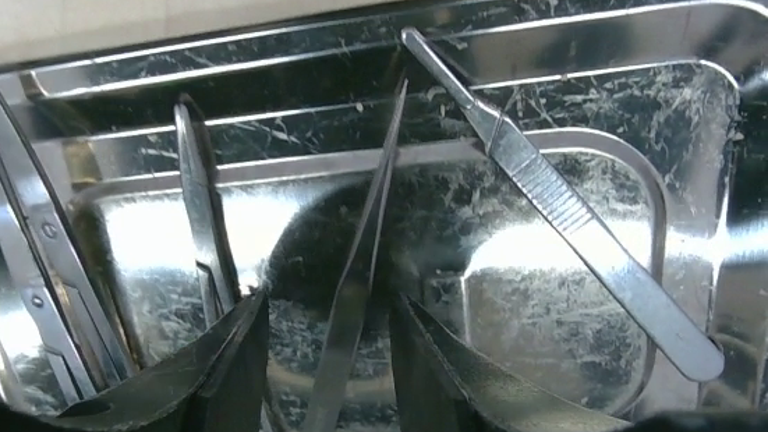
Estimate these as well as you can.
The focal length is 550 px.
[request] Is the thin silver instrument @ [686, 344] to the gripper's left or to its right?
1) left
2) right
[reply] 2
